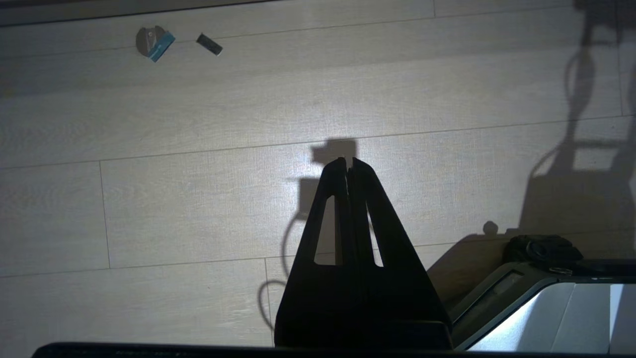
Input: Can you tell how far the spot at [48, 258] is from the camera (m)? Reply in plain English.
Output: The spot at [48, 258] has a depth from the camera of 0.592 m.
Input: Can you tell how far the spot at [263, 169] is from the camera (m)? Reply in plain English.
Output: The spot at [263, 169] has a depth from the camera of 0.575 m.
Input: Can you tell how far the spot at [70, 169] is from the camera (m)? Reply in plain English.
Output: The spot at [70, 169] has a depth from the camera of 0.586 m.
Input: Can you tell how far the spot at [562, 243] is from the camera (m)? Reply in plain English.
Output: The spot at [562, 243] has a depth from the camera of 0.470 m.
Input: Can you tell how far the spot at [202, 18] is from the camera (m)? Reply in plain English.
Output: The spot at [202, 18] has a depth from the camera of 0.570 m.
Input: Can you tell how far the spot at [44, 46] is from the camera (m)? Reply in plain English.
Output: The spot at [44, 46] has a depth from the camera of 0.578 m.
